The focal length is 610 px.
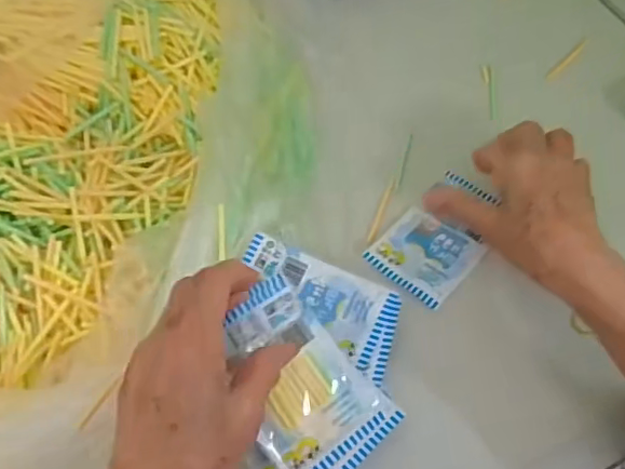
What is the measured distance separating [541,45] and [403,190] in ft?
0.647

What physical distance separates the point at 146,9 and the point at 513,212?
13.59 inches

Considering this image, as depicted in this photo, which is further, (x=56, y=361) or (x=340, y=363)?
(x=56, y=361)

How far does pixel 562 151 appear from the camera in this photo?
14.84 inches

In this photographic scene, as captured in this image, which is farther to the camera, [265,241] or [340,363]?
[265,241]

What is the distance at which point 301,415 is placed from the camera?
13.55 inches

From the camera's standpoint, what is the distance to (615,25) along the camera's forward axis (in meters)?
0.514

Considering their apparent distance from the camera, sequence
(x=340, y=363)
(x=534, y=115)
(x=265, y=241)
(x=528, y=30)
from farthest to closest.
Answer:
(x=528, y=30)
(x=534, y=115)
(x=265, y=241)
(x=340, y=363)

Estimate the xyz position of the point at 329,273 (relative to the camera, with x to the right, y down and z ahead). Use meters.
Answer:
(0.013, 0.027, 0.406)

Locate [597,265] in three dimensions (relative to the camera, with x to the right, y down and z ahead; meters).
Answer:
(0.156, 0.017, 0.313)

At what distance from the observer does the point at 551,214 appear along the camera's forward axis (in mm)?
327

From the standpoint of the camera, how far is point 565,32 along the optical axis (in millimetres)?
522

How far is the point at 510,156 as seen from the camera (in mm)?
356

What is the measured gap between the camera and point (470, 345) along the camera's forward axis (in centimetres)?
38.3

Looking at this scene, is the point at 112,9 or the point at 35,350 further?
the point at 112,9

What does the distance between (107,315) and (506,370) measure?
0.259m

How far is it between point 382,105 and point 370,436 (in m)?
0.284

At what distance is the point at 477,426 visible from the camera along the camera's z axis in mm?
363

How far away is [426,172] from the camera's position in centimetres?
46.7

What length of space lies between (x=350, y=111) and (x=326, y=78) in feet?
0.138

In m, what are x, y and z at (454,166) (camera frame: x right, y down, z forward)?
(0.112, -0.053, 0.465)

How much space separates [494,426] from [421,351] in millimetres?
68

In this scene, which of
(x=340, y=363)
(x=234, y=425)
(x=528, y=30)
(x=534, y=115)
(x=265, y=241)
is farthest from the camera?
(x=528, y=30)
